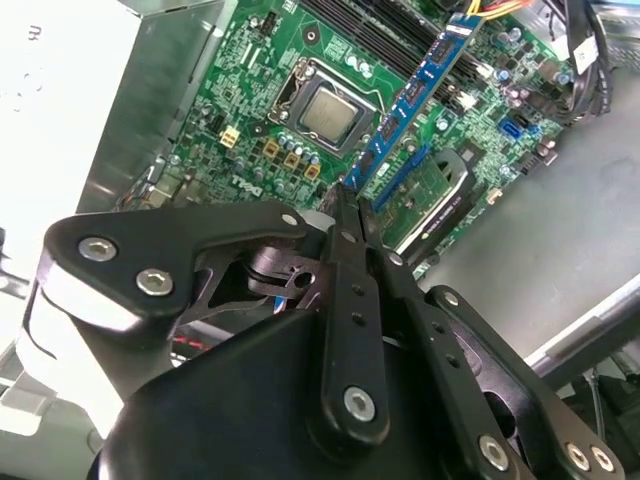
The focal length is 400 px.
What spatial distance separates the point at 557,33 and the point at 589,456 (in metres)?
0.230

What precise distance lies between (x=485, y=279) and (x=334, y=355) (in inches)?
10.35

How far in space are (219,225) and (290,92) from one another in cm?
20.7

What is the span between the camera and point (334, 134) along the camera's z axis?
0.292 m

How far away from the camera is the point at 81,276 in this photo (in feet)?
0.221

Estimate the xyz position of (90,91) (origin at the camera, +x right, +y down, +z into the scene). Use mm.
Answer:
(-84, -53, 144)

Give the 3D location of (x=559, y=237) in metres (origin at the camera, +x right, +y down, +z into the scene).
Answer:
(0.160, 0.000, 0.261)

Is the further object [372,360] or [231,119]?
[231,119]

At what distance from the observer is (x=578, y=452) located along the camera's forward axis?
8.2 cm

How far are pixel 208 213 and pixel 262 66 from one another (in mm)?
205

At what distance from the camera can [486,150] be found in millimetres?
305

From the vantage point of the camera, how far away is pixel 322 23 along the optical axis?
25.7cm

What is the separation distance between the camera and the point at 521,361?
10.8cm

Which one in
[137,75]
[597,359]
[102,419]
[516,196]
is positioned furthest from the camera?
[516,196]

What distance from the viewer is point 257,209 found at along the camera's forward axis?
11.3 cm

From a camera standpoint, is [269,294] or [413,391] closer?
[413,391]

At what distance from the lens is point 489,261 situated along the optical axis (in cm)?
30.8

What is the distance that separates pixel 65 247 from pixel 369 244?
9.2cm

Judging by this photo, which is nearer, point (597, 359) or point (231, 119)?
point (597, 359)

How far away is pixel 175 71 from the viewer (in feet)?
0.737

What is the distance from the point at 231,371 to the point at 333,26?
0.250 metres

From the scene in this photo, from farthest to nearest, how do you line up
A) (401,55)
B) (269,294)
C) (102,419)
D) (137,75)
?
(401,55), (137,75), (269,294), (102,419)

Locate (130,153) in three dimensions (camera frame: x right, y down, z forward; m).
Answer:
(-0.104, -0.046, 0.218)
